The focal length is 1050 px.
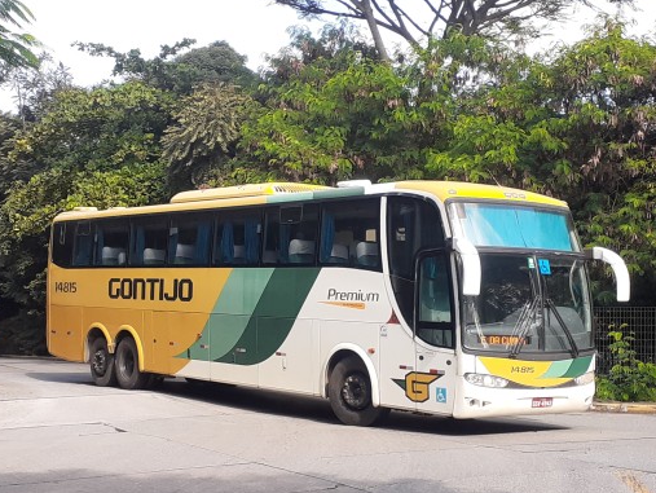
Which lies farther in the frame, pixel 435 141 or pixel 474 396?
pixel 435 141

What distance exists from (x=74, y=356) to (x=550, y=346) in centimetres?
1145

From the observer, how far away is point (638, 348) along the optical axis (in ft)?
63.6

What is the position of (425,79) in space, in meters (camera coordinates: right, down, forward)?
(2.20, -3.78, 23.71)

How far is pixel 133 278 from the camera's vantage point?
788 inches

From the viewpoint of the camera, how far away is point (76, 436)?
542 inches

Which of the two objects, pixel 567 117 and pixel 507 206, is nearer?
pixel 507 206

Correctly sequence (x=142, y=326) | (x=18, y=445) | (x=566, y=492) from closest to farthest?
(x=566, y=492), (x=18, y=445), (x=142, y=326)

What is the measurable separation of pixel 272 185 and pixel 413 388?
5175 millimetres

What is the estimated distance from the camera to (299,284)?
16.3 metres

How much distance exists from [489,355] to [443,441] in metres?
1.27

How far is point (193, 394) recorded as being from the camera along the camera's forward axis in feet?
66.7

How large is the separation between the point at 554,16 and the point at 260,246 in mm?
18157

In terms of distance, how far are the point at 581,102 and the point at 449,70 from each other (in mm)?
3919

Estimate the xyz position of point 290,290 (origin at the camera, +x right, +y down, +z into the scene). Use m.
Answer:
(-0.59, 0.69, 16.44)

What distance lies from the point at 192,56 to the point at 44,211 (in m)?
10.2

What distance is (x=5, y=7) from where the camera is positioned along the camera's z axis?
13.4 meters

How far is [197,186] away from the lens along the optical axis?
96.9ft

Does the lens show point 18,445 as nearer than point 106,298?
Yes

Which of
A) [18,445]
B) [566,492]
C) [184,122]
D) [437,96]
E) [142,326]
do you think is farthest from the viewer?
[184,122]

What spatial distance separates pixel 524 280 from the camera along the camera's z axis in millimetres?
13986

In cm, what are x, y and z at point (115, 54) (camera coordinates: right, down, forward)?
(-773, -698, 3802)

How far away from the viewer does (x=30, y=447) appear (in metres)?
12.8
